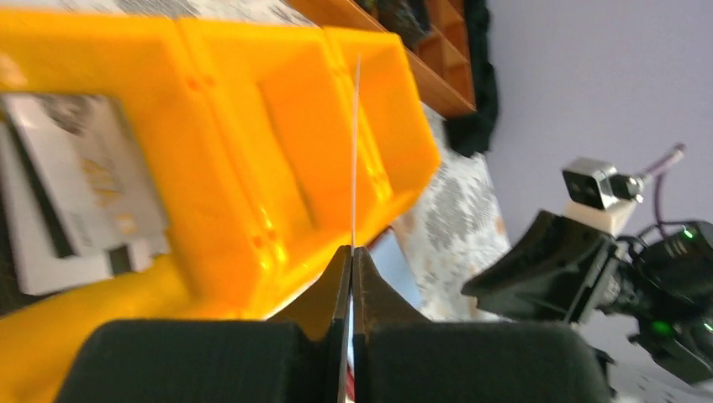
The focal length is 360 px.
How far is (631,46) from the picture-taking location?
58.9 cm

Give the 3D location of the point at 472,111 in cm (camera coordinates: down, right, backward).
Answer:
(-15.0, 18.1, -57.3)

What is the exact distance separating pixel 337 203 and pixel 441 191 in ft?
0.904

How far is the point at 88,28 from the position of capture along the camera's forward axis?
151 mm

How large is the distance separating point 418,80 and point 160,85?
37.3 cm

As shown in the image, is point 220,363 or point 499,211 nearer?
point 220,363

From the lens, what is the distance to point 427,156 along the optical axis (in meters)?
0.385

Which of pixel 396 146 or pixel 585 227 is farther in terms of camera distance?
pixel 396 146

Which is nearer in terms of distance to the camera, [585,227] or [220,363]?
[220,363]

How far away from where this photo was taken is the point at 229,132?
0.625ft

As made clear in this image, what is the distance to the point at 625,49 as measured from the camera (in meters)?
0.594

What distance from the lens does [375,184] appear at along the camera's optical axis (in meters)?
0.287

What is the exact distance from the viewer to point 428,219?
0.501 meters

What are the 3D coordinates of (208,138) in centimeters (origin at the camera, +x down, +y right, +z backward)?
(-3.5, -7.8, -18.6)

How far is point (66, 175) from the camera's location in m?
0.185

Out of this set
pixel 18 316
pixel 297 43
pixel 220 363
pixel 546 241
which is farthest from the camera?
pixel 546 241

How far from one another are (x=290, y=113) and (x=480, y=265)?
0.439m

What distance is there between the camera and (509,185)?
77.0 centimetres

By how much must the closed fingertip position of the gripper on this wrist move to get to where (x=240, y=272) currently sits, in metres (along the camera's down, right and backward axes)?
(0.020, -0.065, -0.056)

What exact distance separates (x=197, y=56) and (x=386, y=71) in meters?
0.222

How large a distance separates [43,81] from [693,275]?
0.478 metres

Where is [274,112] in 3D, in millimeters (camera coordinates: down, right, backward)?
(-81, -73, -315)

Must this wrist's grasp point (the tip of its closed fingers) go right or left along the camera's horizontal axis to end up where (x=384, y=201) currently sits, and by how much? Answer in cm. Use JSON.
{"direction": "right", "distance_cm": 2.3}

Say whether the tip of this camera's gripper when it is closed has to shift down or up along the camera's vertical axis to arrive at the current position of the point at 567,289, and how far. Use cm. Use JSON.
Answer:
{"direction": "down", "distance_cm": 5.6}

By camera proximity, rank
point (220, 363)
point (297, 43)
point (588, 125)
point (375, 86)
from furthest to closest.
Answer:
point (588, 125)
point (375, 86)
point (297, 43)
point (220, 363)

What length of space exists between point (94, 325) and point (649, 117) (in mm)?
785

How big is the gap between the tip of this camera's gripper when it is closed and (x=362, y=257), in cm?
2.6
